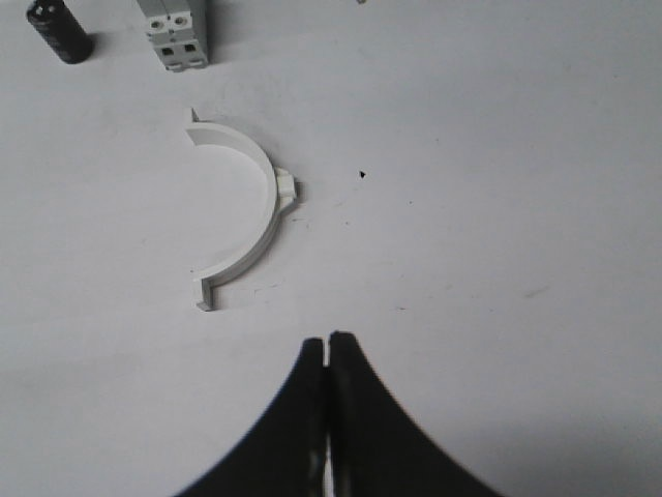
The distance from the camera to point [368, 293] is 0.332 meters.
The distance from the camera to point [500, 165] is 0.360 meters.
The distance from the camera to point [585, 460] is 0.284 meters.
